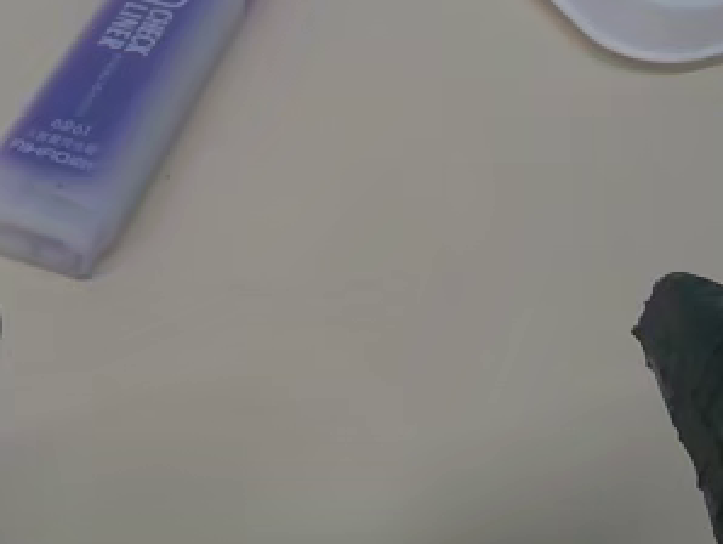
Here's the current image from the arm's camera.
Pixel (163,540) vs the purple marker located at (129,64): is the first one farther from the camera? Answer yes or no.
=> no
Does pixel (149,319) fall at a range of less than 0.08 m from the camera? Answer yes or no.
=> no
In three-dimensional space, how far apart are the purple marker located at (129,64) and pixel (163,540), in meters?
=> That's roughly 0.090 m.
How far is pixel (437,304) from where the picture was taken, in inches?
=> Roughly 6.3 in from the viewpoint.
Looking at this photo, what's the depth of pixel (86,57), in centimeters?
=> 17.1 cm, roughly.
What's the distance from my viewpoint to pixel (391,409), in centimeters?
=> It's about 14.4 cm away.
